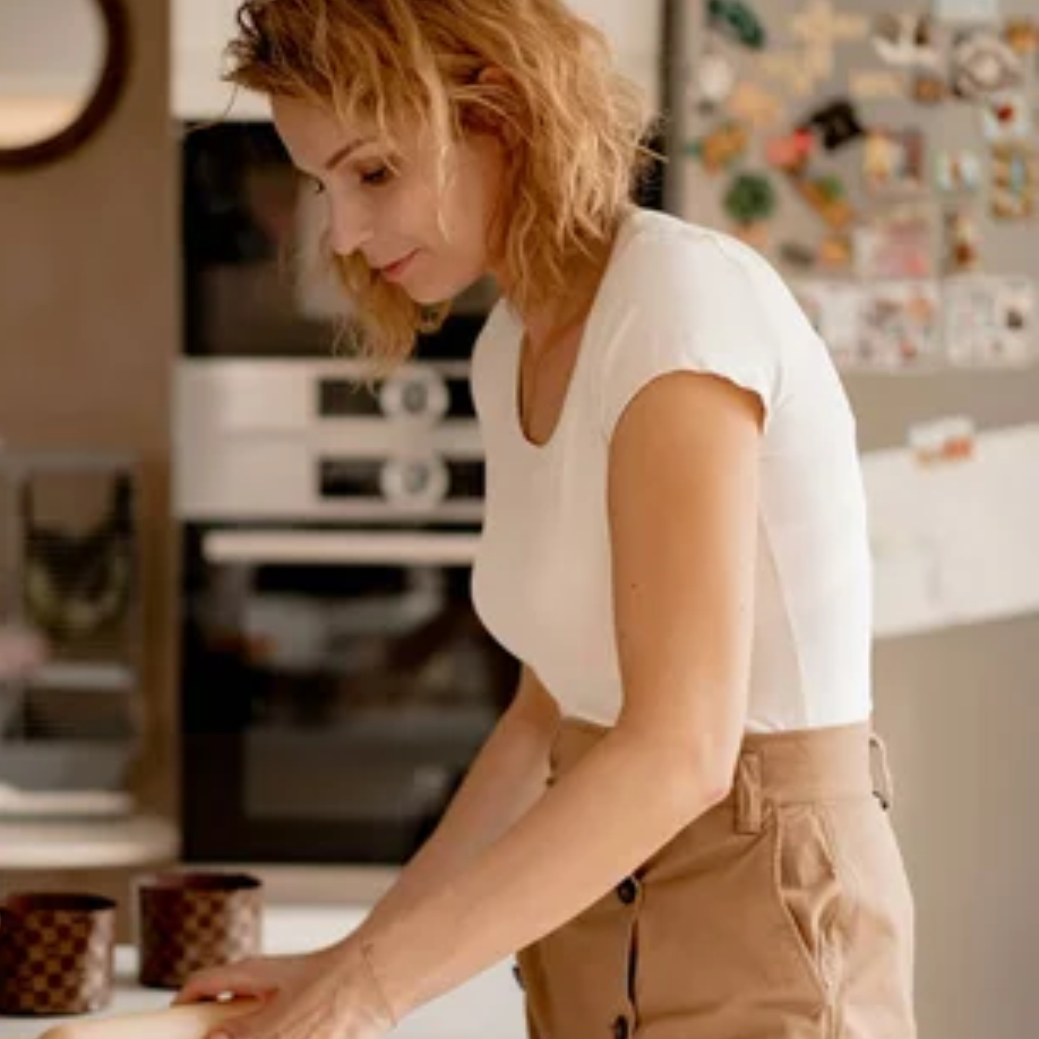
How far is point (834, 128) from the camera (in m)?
3.270
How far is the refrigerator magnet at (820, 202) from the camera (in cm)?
327.3
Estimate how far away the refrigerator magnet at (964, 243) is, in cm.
326.8
